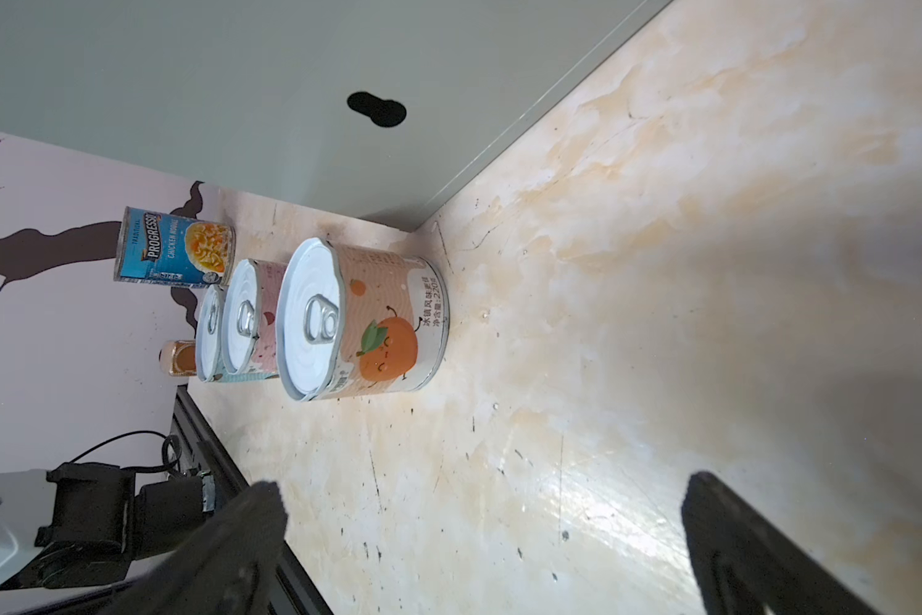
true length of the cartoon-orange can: 9.6 cm
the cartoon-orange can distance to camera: 18.8 cm
